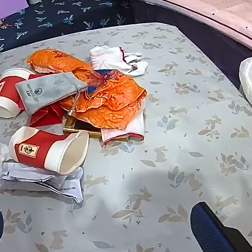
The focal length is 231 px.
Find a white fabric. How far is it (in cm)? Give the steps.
Position in the image: (117, 60)
Opposite edges: (89, 55), (147, 66)
Span in pixels = √((147 - 89)² + (66 - 55)²) = 59 px
Physical span ≈ 10.9 cm
Depth = focal length · physical span / span in pixels = 231 · 10.9 / 59 = 42.7 cm
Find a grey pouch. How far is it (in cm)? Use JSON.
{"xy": [46, 90], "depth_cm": 33.3}
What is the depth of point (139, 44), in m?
0.474
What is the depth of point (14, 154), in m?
0.270
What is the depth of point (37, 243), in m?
0.234
